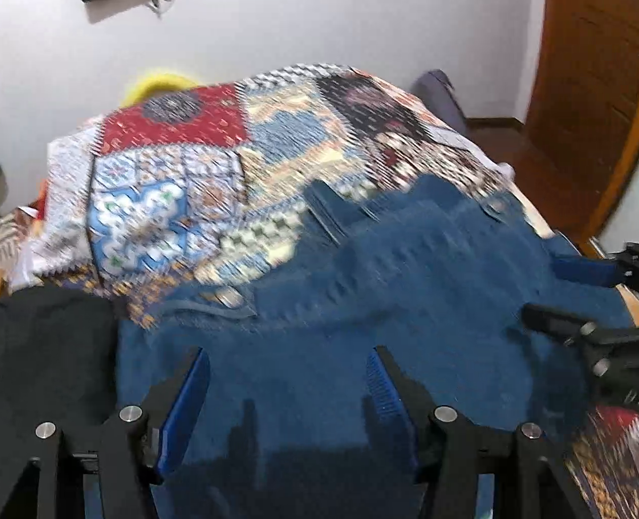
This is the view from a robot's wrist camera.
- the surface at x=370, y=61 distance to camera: 119.6 centimeters
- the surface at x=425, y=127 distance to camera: 46.6 centimeters
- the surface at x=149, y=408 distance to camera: 6.8 centimeters
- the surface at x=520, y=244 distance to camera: 26.3 centimeters
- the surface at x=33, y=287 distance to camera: 18.3 centimeters
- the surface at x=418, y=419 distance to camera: 7.2 centimeters
